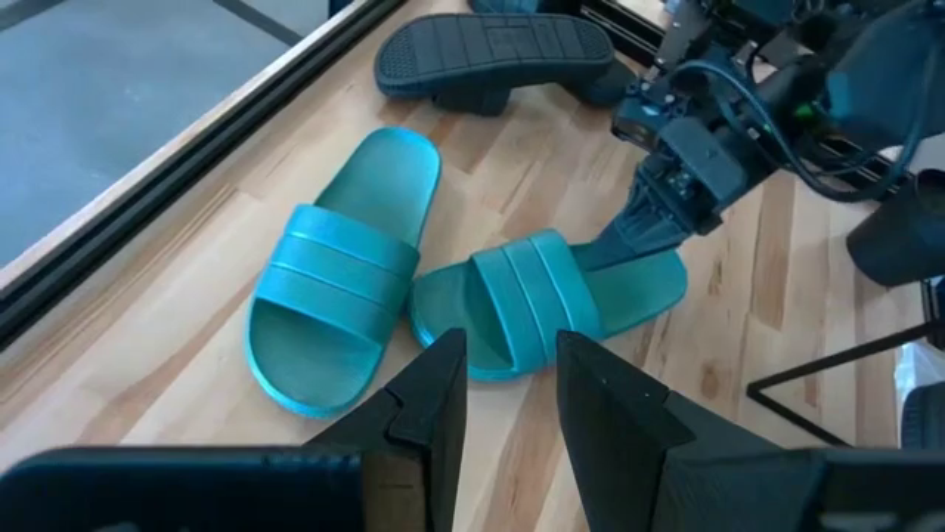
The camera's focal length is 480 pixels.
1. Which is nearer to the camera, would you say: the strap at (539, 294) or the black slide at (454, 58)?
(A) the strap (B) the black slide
A
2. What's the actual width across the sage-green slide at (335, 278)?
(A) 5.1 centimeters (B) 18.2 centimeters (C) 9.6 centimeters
C
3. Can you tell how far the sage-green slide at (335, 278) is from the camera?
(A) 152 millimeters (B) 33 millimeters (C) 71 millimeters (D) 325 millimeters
D
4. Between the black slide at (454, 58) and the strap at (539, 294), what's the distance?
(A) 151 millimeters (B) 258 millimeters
B
